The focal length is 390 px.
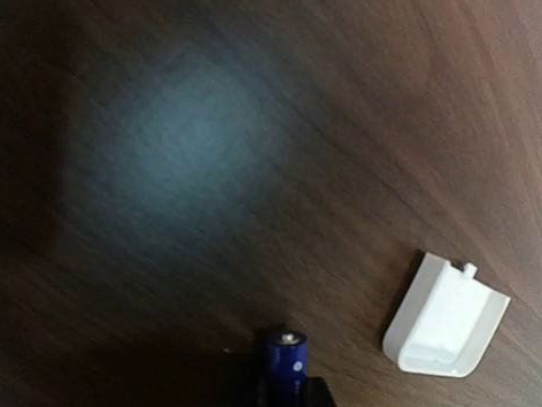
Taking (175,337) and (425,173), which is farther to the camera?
(425,173)

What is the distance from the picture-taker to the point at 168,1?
67 millimetres

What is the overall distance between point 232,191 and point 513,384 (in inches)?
8.77

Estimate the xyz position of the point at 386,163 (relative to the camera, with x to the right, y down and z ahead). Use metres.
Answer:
(0.031, -0.010, 0.099)

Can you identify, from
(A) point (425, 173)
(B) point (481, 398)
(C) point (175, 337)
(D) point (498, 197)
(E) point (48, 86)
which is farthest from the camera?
(B) point (481, 398)

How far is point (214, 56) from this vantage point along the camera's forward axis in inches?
2.89

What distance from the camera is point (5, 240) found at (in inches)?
2.46

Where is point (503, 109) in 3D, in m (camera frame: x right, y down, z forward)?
(0.085, -0.034, 0.120)

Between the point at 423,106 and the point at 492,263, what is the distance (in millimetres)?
77

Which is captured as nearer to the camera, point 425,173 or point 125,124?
point 125,124

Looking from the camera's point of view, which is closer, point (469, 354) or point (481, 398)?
point (469, 354)

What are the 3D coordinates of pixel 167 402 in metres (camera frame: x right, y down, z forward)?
(-0.026, 0.050, 0.085)

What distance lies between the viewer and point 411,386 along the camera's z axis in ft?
0.427

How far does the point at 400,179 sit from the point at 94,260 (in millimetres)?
79

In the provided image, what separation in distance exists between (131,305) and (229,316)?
0.023 meters

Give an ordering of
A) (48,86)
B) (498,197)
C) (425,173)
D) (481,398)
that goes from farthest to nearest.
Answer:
(481,398), (498,197), (425,173), (48,86)

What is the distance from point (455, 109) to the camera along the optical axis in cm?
10.7

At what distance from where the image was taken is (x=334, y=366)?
10.8cm

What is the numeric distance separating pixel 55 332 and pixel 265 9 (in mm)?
82

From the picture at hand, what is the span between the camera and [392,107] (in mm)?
96

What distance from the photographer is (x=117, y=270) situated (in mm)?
74

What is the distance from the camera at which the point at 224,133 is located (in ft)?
0.256

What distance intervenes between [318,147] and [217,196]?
0.026m
